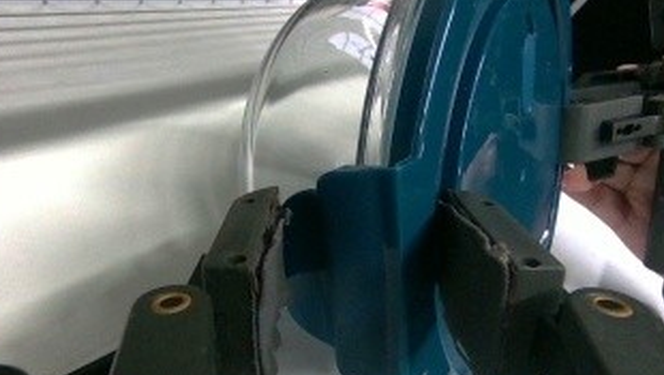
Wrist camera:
Determine whether the blue lid at x=498, y=95 or the spot at pixel x=489, y=18 is closer to the camera. spot at pixel x=489, y=18
What's the distance from my viewpoint to the spot at pixel x=210, y=303 in millimetres? Leave out the unit. 68
I'm checking: the spot at pixel x=510, y=138 further than 100 millimetres from the camera? Yes
Estimate the distance from the camera to the spot at pixel x=470, y=13. Report lengths in millimetres. Leave out the unit. 104
Determine the distance from the blue lid at x=498, y=95 to the spot at pixel x=470, y=13. Report lengths in millimetres. Leave out the unit. 50
Looking at this photo, what's the depth of the spot at pixel x=446, y=43 in millimetres? Leave out the unit. 97
Compute the depth of the spot at pixel x=532, y=208 in camera coordinates. Report lengths in millimetres. Leave out the unit. 192
